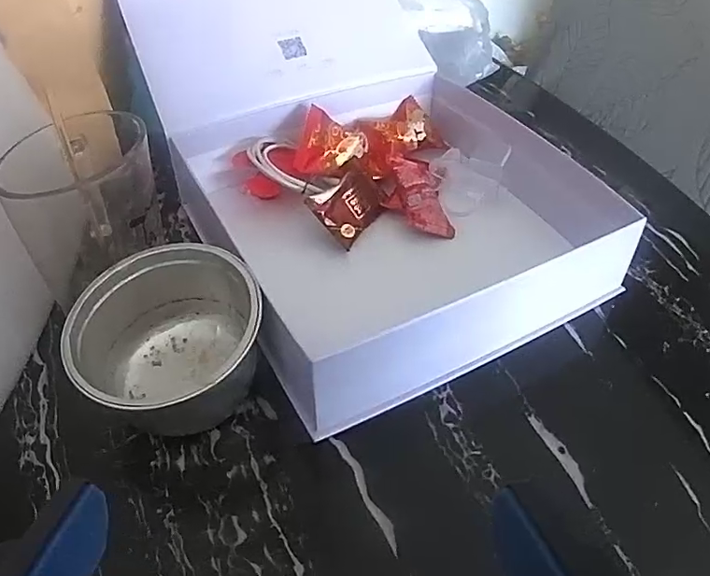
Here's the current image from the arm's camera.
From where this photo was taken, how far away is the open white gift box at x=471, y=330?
0.277 m.
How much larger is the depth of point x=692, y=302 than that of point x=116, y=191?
0.086 m.
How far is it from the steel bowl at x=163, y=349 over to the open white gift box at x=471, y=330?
0.166 m.
